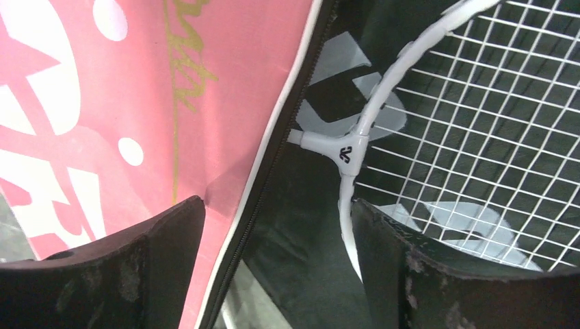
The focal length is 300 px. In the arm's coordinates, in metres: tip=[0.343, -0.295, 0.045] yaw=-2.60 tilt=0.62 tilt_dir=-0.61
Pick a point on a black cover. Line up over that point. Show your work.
Black cover: at (301, 205)
Where the gripper would land: (291, 182)
Error right in the picture ≈ 0.006 m
Error up in the picture ≈ -0.014 m
Picture right, in the arm's axes = (cos(yaw), sin(yaw)) = (cos(-2.60), sin(-2.60)) = (-0.857, -0.516)
Picture up, in the arm's axes = (-sin(yaw), cos(yaw)) = (0.516, -0.857)
Move = error right · picture right + error up · picture up = 0.006 · (-0.857, -0.516) + (-0.014) · (0.516, -0.857) = (-0.012, 0.009) m
Target = tip + move = (0.343, -0.295) + (-0.012, 0.009) = (0.331, -0.286) m
Distance to move = √((-0.012)² + 0.009²) = 0.015 m
Lined up before moving (within 0.02 m)? 0.015 < 0.02, so yes
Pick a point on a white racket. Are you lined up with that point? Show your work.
White racket: at (345, 154)
Where the gripper would land: (291, 182)
Error right in the picture ≈ 0.031 m
Error up in the picture ≈ 0.024 m
Picture right, in the arm's axes = (cos(yaw), sin(yaw)) = (cos(-2.60), sin(-2.60)) = (-0.857, -0.516)
Picture up, in the arm's axes = (-sin(yaw), cos(yaw)) = (0.516, -0.857)
Move = error right · picture right + error up · picture up = 0.031 · (-0.857, -0.516) + 0.024 · (0.516, -0.857) = (-0.014, -0.037) m
Target = tip + move = (0.343, -0.295) + (-0.014, -0.037) = (0.329, -0.332) m
Distance to move = √((-0.014)² + (-0.037)²) = 0.040 m
Lined up (within 0.02 m)? 0.040 ≥ 0.02, so no
